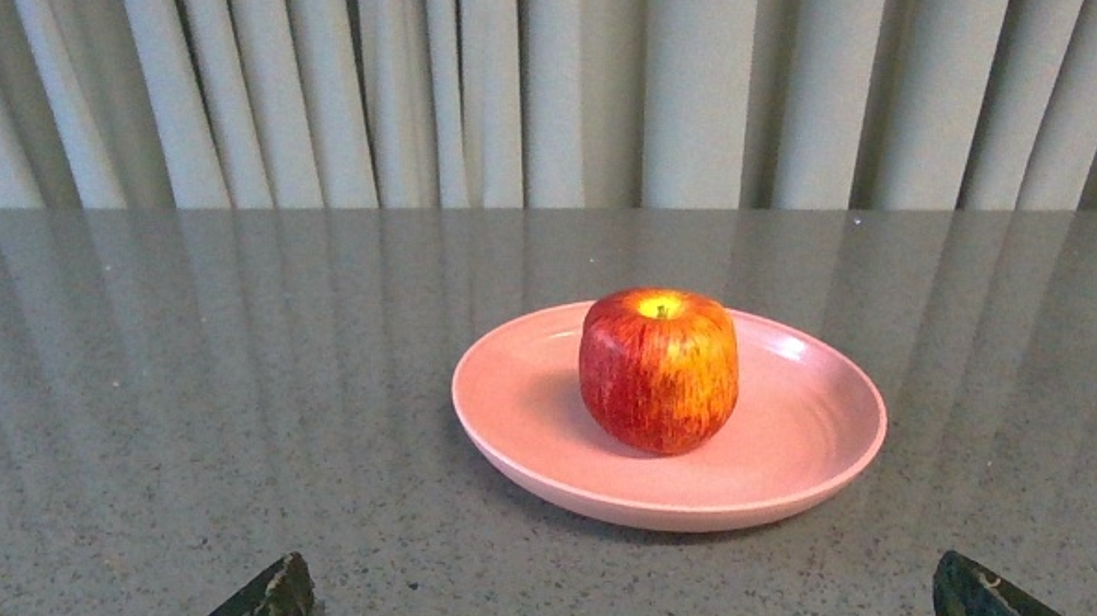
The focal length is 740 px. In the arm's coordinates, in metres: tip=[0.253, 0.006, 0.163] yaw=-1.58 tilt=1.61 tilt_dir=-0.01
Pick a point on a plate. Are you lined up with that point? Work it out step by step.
Plate: at (804, 442)
Spot straight below the gripper: below the picture
Offset right in the picture ≈ 0.114 m
Offset up in the picture ≈ 0.215 m
Picture right, in the arm's axes = (cos(yaw), sin(yaw)) = (cos(-1.58), sin(-1.58)) = (-0.009, -1.000)
Picture up, in the arm's axes = (-sin(yaw), cos(yaw)) = (1.000, -0.009)
Move = offset right × picture right + offset up × picture up = 0.114 × (-0.009, -1.000) + 0.215 × (1.000, -0.009) = (0.214, -0.116) m
Target = tip + move = (0.253, 0.006) + (0.214, -0.116) = (0.467, -0.110) m
Length of the move = √(0.214² + (-0.116)²) = 0.243 m
Lined up (within 0.02 m)? 0.243 ≥ 0.02, so no
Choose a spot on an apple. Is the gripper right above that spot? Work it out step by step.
Apple: at (656, 370)
Spot straight below the gripper: below the picture
Offset right in the picture ≈ 0.037 m
Offset up in the picture ≈ 0.193 m
Picture right, in the arm's axes = (cos(yaw), sin(yaw)) = (cos(-1.58), sin(-1.58)) = (-0.009, -1.000)
Picture up, in the arm's axes = (-sin(yaw), cos(yaw)) = (1.000, -0.009)
Move = offset right × picture right + offset up × picture up = 0.037 × (-0.009, -1.000) + 0.193 × (1.000, -0.009) = (0.193, -0.039) m
Target = tip + move = (0.253, 0.006) + (0.193, -0.039) = (0.446, -0.033) m
Length of the move = √(0.193² + (-0.039)²) = 0.197 m
Lined up (within 0.02 m)? 0.197 ≥ 0.02, so no
